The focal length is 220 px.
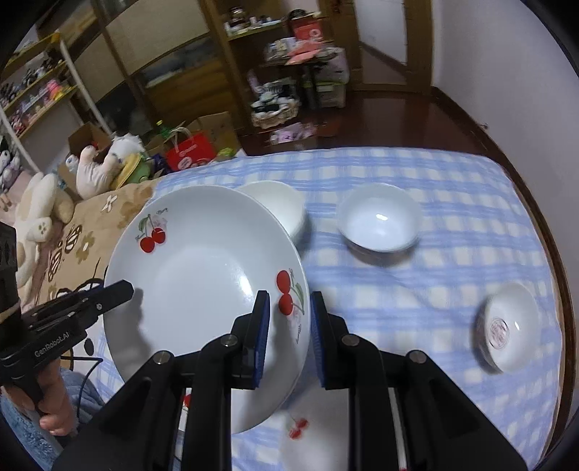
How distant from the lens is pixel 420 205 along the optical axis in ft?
1.002

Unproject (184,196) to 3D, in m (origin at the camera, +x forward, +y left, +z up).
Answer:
(0.168, 0.086, 0.036)

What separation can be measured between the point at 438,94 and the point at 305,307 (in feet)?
7.190

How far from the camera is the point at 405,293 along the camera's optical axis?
0.239 meters

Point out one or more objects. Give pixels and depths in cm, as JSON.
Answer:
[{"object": "red bag", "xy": [190, 150], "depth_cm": 95.7}, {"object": "cherry-printed white dish", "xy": [297, 431], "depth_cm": 17.8}, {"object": "wide white bowl", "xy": [279, 203], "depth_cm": 33.0}]

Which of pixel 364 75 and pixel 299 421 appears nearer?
pixel 299 421

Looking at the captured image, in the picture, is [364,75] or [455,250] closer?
[455,250]

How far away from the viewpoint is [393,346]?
0.701 feet

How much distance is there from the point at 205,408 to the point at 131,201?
66.4 cm

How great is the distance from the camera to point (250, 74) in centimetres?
110.5

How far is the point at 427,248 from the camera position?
267 mm

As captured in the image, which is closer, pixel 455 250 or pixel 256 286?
pixel 256 286

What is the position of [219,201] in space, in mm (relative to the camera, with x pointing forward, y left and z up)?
(164, 53, 30)

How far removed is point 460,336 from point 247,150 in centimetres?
133.5

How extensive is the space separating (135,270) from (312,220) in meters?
0.252

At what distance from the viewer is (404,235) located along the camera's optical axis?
0.879 feet

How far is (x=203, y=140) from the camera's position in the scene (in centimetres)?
96.1

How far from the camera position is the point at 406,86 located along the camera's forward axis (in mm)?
1399
